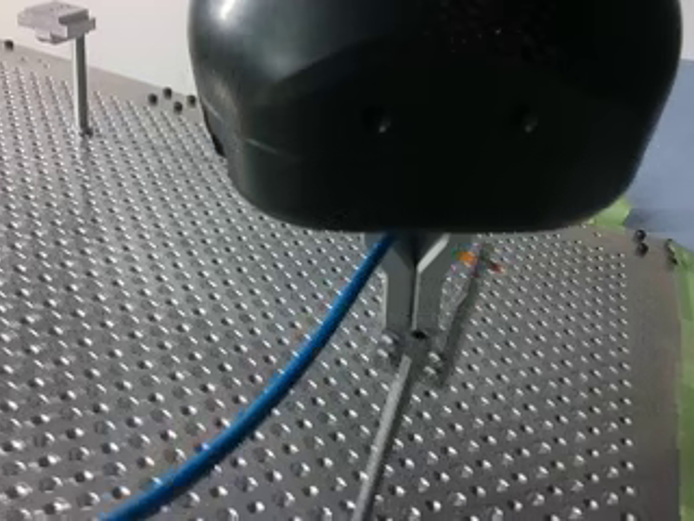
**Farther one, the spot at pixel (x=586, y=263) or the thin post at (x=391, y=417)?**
spot at pixel (x=586, y=263)

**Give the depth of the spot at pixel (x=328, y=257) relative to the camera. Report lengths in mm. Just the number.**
520

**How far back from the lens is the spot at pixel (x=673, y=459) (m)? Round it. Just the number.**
0.39

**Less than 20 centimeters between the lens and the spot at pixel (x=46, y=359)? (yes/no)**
no

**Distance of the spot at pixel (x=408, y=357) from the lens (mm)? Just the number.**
249

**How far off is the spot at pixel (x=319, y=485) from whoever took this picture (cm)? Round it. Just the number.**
33

